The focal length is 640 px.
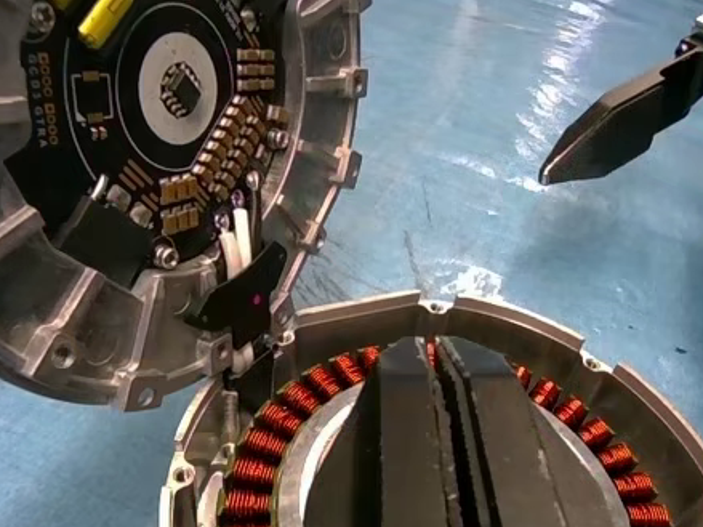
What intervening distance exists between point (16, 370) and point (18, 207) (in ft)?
0.067

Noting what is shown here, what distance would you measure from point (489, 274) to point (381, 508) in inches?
5.65

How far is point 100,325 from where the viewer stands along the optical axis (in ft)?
0.302

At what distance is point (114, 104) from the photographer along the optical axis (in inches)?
3.58

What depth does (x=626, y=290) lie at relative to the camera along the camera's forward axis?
0.199 m

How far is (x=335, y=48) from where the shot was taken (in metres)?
0.125

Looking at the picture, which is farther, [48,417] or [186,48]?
[48,417]

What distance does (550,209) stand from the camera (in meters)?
0.233

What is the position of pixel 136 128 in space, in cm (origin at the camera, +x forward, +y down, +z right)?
(9.5, -1.9, -3.1)

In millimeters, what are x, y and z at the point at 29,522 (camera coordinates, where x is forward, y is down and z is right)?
(114, 48, -59)

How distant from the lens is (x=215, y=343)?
10.8cm

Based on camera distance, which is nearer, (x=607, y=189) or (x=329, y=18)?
(x=329, y=18)

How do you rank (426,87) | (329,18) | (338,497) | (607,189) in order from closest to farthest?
1. (338,497)
2. (329,18)
3. (607,189)
4. (426,87)

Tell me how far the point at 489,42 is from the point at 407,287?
25.0 centimetres

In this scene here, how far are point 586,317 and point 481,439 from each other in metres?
0.131

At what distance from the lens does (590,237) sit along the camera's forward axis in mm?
221

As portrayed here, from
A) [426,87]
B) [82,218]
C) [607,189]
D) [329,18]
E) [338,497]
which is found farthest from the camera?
[426,87]

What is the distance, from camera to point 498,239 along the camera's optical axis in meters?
0.212

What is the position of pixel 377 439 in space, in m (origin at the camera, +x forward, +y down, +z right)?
(0.068, 0.019, 0.003)

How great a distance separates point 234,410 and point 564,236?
14.6cm

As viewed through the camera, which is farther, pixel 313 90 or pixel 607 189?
pixel 607 189

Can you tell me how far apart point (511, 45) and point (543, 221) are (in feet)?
0.642

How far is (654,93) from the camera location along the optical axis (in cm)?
20.9
